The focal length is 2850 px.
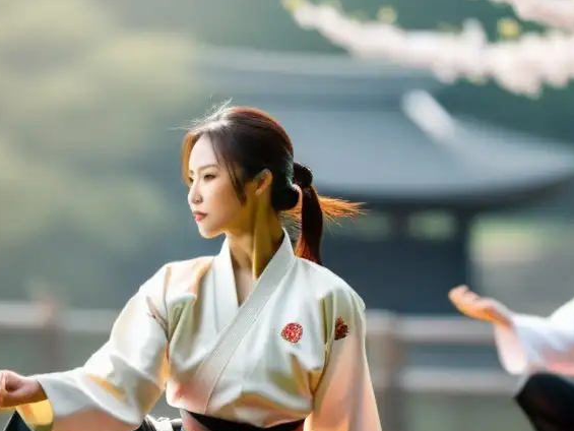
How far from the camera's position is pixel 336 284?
6736 millimetres

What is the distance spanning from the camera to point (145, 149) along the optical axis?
3683cm

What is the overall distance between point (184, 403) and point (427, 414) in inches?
1269

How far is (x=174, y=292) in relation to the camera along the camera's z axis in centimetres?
658

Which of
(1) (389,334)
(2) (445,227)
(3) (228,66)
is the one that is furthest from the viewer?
(2) (445,227)

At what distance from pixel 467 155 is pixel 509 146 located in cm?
92

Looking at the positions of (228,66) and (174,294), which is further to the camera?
(228,66)

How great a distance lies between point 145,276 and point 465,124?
4.92 meters

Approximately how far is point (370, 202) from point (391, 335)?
41.7ft

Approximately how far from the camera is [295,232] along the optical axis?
7.15m

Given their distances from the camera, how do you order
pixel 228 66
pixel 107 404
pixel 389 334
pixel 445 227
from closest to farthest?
pixel 107 404 → pixel 389 334 → pixel 228 66 → pixel 445 227

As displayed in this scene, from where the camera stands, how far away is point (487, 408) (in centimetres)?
3329

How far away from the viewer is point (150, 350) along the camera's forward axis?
21.0 ft

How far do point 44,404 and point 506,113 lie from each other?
3288 centimetres

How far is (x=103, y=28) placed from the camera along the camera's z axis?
117 ft

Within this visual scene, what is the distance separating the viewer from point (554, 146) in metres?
34.7

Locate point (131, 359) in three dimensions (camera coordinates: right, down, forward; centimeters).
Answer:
(-35, 32, 635)

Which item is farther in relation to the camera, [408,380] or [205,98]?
[205,98]

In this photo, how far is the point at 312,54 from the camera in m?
40.6

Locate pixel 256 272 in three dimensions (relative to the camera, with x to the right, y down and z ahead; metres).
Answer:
(-0.07, 0.13, 6.69)

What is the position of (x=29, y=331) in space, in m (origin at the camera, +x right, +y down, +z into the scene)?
(-1.94, 0.88, 21.53)

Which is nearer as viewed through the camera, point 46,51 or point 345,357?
point 345,357

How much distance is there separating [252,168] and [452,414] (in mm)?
29328
